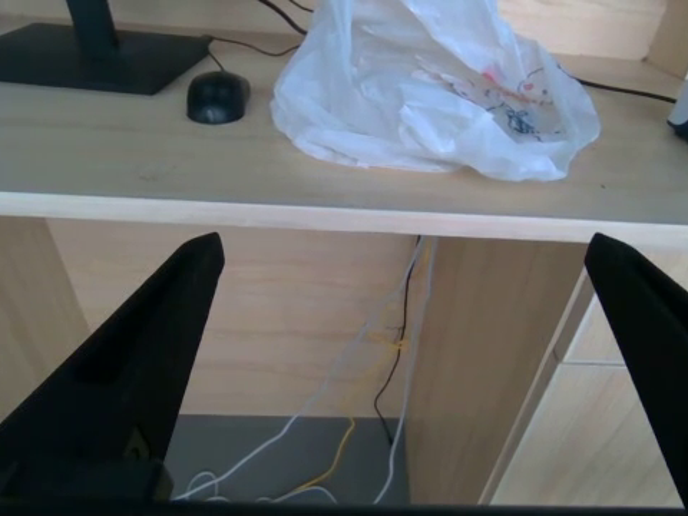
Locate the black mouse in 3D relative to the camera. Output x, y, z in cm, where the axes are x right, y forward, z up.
(-13.3, 41.9, 16.2)
